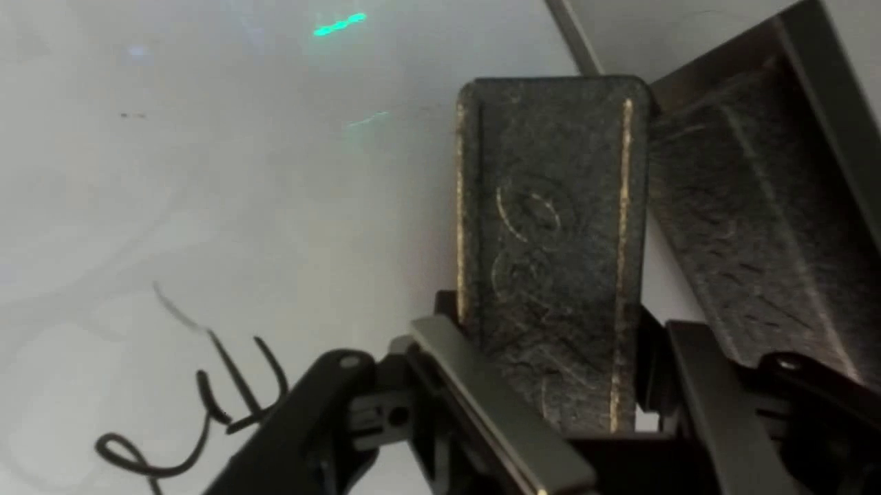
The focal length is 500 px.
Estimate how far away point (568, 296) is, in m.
0.135
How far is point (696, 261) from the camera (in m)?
0.191
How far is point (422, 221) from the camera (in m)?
0.179
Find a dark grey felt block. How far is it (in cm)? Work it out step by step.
Position in the image: (552, 150)
Opposite edges: (458, 254), (642, 254)
Apparent size = 642 - 458 = 184 px
Actual size ≈ 4.8 cm
Distance = focal length · actual size / apparent size = 500 · 4.8 / 184 = 13.0 cm
